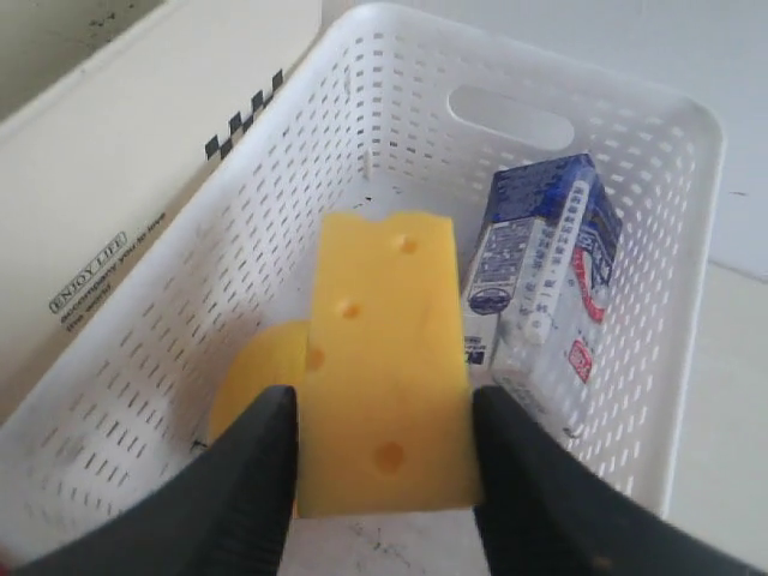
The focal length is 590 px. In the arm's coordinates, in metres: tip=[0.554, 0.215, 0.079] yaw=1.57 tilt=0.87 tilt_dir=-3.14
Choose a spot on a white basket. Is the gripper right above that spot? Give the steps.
White basket: at (301, 181)
Where the gripper would land: (389, 430)
Offset right in the image ≈ -0.034 m
Offset up in the image ≈ 0.118 m
Image right, in the arm's axes = (cos(yaw), sin(yaw)) = (cos(1.57), sin(1.57)) = (0.001, 1.000)
Image up, in the arm's axes = (-sin(yaw), cos(yaw)) = (-1.000, 0.001)
Move = offset right × image right + offset up × image up = -0.034 × (0.001, 1.000) + 0.118 × (-1.000, 0.001) = (-0.118, -0.034) m
Target = tip + move = (0.554, 0.215) + (-0.118, -0.034) = (0.436, 0.181) m
Length of the move = √((-0.118)² + (-0.034)²) = 0.123 m
Lined up (within 0.02 m)? 0.123 ≥ 0.02, so no
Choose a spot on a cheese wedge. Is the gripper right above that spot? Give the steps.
Cheese wedge: at (384, 384)
Where the gripper would land: (389, 430)
Offset right in the image ≈ -0.002 m
Offset up in the image ≈ 0.005 m
Image right, in the arm's axes = (cos(yaw), sin(yaw)) = (cos(1.57), sin(1.57)) = (0.001, 1.000)
Image up, in the arm's axes = (-sin(yaw), cos(yaw)) = (-1.000, 0.001)
Move = offset right × image right + offset up × image up = -0.002 × (0.001, 1.000) + 0.005 × (-1.000, 0.001) = (-0.005, -0.002) m
Target = tip + move = (0.554, 0.215) + (-0.005, -0.002) = (0.549, 0.213) m
Length of the move = √((-0.005)² + (-0.002)²) = 0.005 m
Lined up (within 0.02 m)? 0.005 < 0.02, so yes
